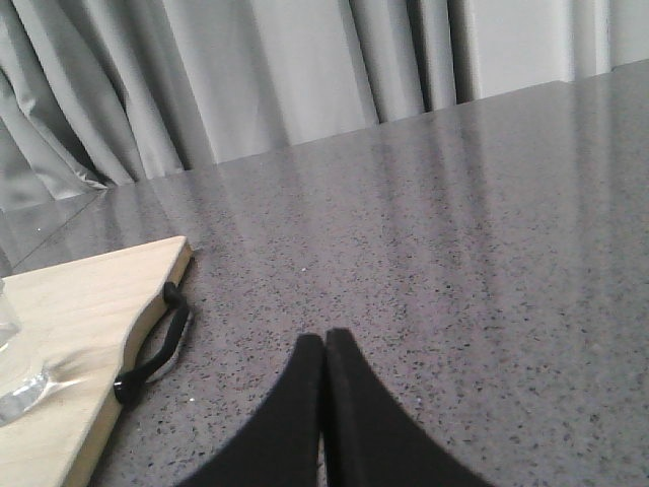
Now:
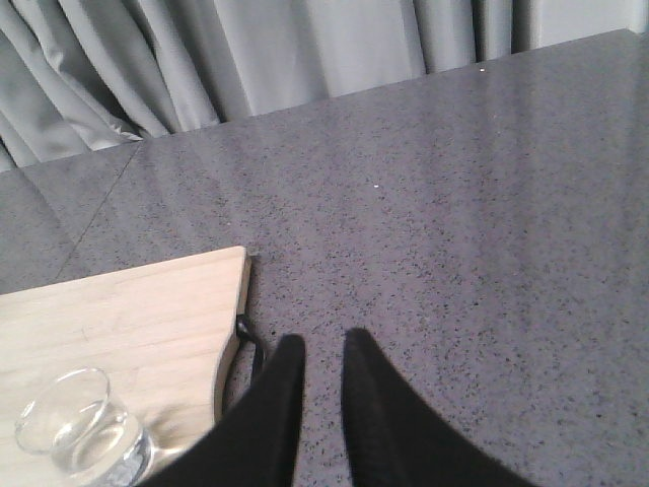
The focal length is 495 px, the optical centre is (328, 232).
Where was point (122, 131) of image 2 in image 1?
[86, 179]
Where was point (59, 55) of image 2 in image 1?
[31, 101]
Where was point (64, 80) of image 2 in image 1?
[34, 126]
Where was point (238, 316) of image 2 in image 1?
[167, 283]
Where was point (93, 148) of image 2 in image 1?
[57, 198]
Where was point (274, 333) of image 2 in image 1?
[204, 300]
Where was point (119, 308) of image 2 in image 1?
[45, 290]
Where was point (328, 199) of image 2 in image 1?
[277, 206]
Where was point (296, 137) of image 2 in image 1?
[254, 172]
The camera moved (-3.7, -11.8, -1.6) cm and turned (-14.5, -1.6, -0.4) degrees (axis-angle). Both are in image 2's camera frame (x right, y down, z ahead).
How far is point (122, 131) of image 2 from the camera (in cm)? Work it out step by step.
Same point in image 1: (86, 179)
Lens distortion: small
Corrected for the turn = (86, 179) rotated by (14.5, 1.6, 0.4) degrees = (89, 46)
Disparity in y = 46 − 131 = -85 px
Pixels from centre = 46 − 232 = -186 px
Depth = (focal length × move down − pixels from centre × move ahead) / disparity = (495 × (-11.8) − (-186) × (-1.6)) / (-85) = (-5841 − 297.6) / (-85) = -6138.6 / (-85) = 72.2 cm
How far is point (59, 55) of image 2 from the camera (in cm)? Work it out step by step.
Same point in image 1: (31, 101)
Lens distortion: small
Corrected for the turn = (31, 101) rotated by (14.5, 1.6, 0.4) degrees = (20, -45)
Disparity in y = -45 − 55 = -100 px
Pixels from centre = -45 − 232 = -277 px
Depth = (focal length × move down − pixels from centre × move ahead) / disparity = (495 × (-11.8) − (-277) × (-1.6)) / (-100) = (-5841 − 443.2) / (-100) = -6284.2 / (-100) = 62.8 cm
